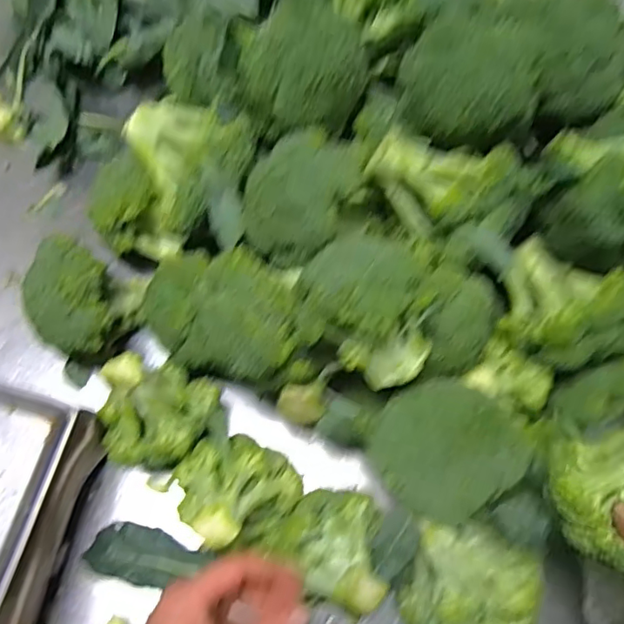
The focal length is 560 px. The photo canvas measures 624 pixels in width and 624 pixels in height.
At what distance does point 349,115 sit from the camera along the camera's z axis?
0.565 metres

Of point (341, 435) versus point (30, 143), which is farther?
point (30, 143)

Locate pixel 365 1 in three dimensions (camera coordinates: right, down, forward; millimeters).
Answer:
(51, -292, 582)

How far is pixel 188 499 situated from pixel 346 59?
1.389ft

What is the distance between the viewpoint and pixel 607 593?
0.491 metres

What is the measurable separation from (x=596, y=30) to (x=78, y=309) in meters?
0.537

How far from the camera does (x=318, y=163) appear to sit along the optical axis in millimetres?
507

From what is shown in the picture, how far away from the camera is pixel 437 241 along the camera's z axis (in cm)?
54.3

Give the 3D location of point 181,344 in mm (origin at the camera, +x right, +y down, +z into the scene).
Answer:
(-132, 35, 563)

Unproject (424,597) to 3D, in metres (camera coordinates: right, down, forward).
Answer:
(0.103, 0.262, 0.480)

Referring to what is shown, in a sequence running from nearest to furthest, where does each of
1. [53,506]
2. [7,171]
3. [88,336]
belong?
[53,506] < [88,336] < [7,171]

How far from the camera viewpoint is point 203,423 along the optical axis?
1.749 feet

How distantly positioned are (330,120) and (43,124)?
0.427 meters

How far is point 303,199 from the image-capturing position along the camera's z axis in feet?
1.621

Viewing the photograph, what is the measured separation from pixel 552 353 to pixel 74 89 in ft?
2.194

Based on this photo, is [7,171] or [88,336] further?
[7,171]

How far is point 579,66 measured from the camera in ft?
1.752

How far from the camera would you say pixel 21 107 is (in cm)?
75.0

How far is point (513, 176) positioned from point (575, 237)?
7.4 cm

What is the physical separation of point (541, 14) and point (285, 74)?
0.229m

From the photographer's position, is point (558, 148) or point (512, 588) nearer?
point (512, 588)

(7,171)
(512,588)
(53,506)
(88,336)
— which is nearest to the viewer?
(512,588)

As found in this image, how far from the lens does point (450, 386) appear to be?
0.481 metres
